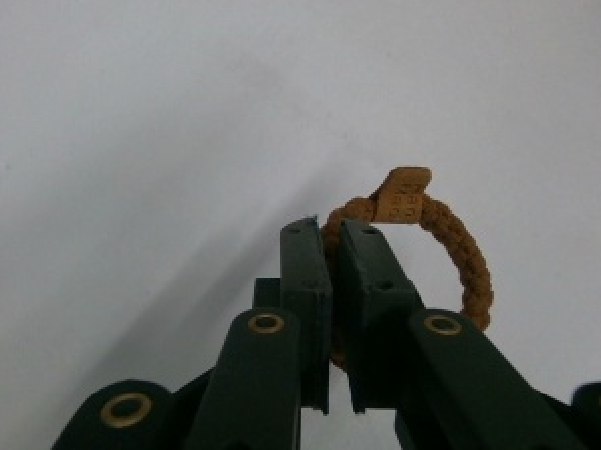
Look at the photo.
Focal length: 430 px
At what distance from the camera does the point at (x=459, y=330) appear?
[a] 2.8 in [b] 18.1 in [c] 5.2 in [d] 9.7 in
a
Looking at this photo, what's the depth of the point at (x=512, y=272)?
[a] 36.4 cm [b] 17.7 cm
b
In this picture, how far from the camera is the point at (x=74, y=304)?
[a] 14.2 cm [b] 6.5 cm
a
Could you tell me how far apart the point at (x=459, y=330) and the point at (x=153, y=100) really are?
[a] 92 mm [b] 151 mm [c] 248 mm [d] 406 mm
b
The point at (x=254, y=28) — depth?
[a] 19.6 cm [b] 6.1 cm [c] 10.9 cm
a
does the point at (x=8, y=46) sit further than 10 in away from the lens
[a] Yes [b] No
b
